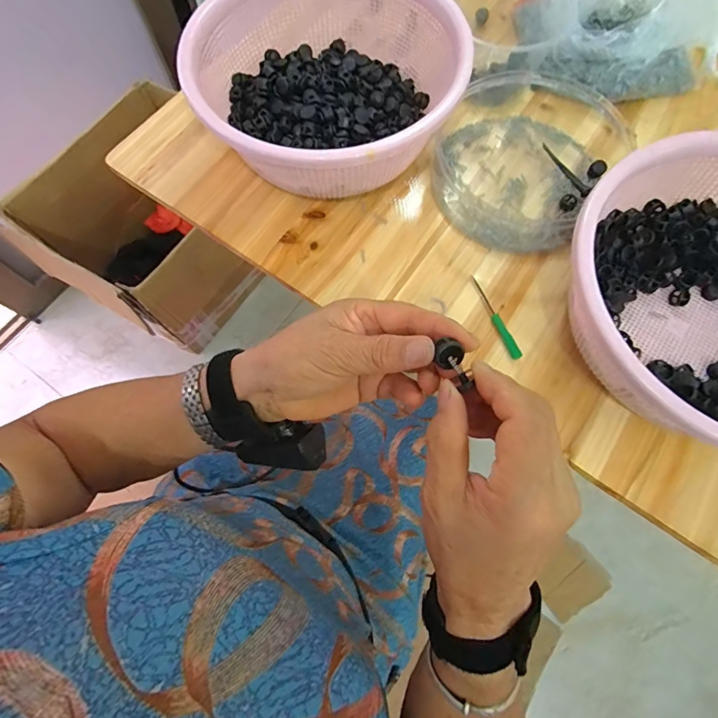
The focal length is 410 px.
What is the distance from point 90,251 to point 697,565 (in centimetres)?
182.9

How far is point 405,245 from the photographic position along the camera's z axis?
17.53 inches

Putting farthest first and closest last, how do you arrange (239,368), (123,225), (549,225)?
(123,225) > (549,225) > (239,368)

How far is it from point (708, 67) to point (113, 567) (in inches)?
30.68

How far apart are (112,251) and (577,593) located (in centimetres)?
158.8

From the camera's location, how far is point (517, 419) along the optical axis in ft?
0.618

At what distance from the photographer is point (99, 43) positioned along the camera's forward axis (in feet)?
3.484

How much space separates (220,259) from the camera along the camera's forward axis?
101.7 cm

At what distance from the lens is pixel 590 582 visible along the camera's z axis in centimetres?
103.4

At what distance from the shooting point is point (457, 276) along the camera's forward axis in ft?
1.415

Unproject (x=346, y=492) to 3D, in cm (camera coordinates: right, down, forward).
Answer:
(-1.8, 18.8, 57.9)

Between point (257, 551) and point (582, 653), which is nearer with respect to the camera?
point (257, 551)

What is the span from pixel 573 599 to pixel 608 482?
2.903ft

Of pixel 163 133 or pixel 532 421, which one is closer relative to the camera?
pixel 532 421

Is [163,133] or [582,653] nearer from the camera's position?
[163,133]

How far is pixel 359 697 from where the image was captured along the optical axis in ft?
0.741

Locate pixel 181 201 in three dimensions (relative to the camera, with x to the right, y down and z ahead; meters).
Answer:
(-0.203, -0.180, 0.470)

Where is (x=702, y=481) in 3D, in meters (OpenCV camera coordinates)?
(0.302, 0.108, 0.362)

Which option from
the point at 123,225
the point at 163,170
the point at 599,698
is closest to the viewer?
the point at 163,170

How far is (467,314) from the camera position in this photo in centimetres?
41.6

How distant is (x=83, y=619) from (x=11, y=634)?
0.078 ft

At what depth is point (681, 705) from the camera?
965mm

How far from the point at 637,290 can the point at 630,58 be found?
282 mm
